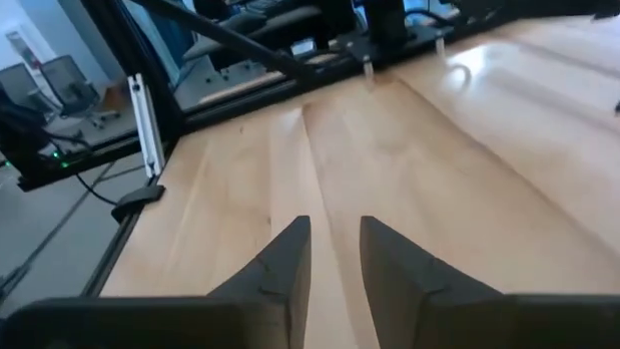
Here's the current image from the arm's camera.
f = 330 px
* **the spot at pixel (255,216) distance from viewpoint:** 27.8 cm.
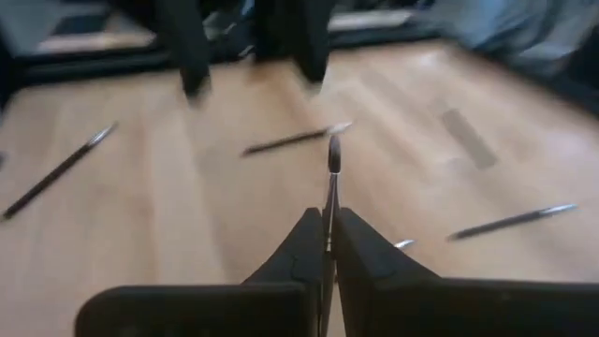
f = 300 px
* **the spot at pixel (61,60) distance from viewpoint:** 40.9 cm.
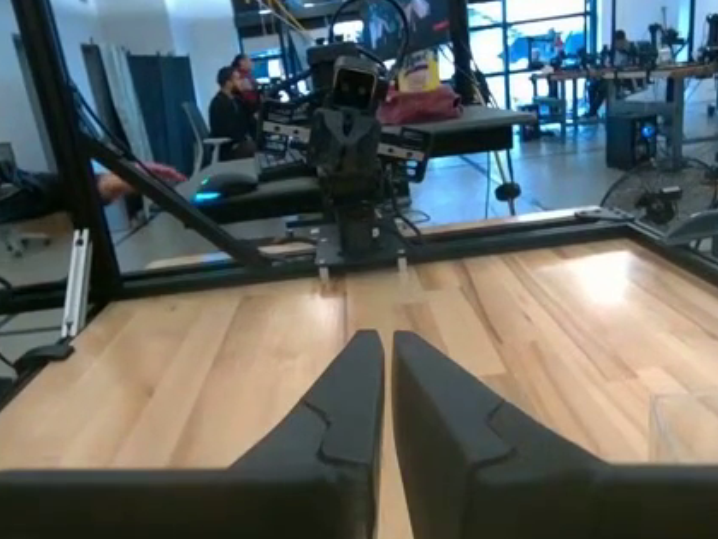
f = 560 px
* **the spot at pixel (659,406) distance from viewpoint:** 41.2 cm.
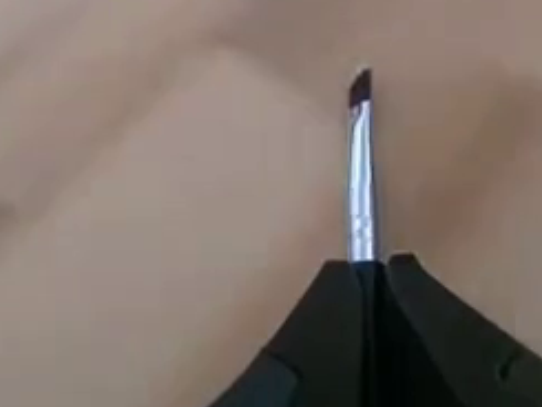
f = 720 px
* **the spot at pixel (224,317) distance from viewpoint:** 9.5 cm.
